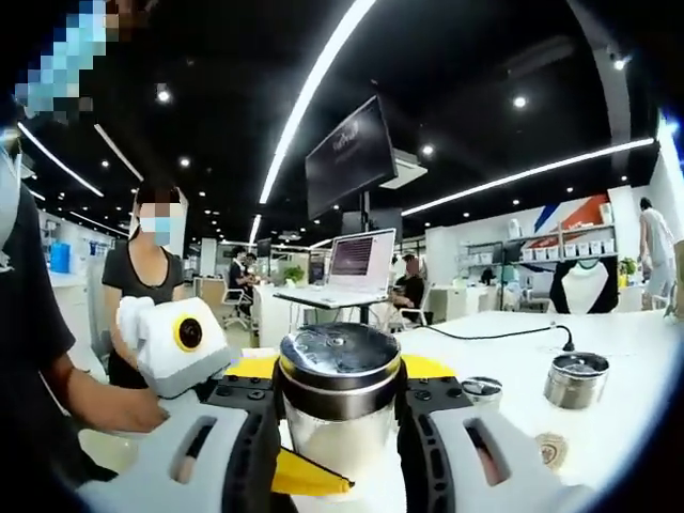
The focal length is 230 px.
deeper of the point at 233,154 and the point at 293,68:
the point at 233,154
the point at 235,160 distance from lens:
11 feet
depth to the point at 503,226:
14 feet
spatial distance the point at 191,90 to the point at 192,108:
1 foot
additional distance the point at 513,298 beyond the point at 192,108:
3 feet
